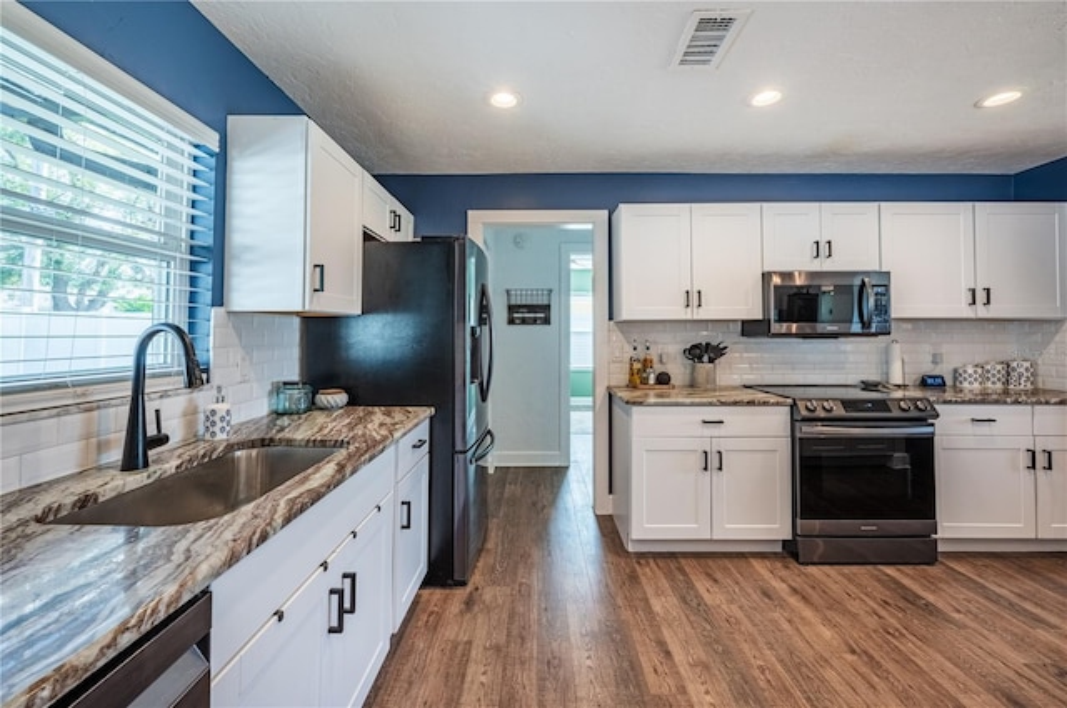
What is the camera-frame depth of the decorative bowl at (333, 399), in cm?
227.5
